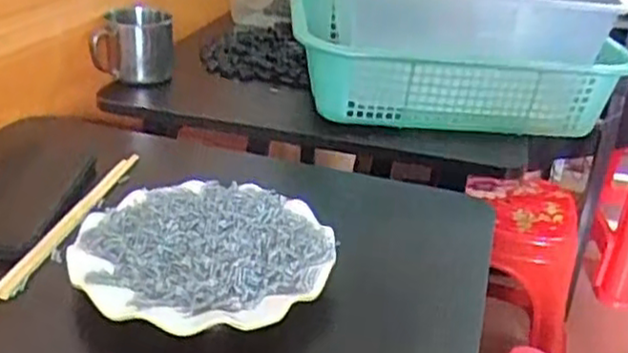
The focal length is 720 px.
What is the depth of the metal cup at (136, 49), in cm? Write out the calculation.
Edges: (88, 44), (173, 44)
Actual size ≈ 10.6 cm
Size in pixels = 173 - 88 = 85 px
Depth = focal length · actual size / size in pixels = 720 · 10.6 / 85 = 89.8 cm
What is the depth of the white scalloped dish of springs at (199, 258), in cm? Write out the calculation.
Edges: (66, 268), (336, 246)
Actual size ≈ 19.9 cm
Size in pixels = √((336 - 66)² + (268 - 246)²) = 271 px
Depth = focal length · actual size / size in pixels = 720 · 19.9 / 271 = 52.9 cm
